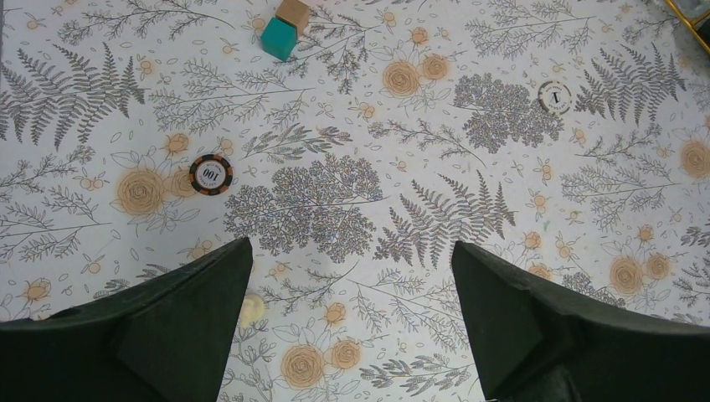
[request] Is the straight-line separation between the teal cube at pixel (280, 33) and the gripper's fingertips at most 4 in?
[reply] nope
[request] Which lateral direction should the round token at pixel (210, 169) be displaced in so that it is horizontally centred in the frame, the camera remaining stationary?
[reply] right
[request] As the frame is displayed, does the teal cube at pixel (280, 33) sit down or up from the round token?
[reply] up
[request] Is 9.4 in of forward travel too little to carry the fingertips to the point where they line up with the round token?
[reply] nope
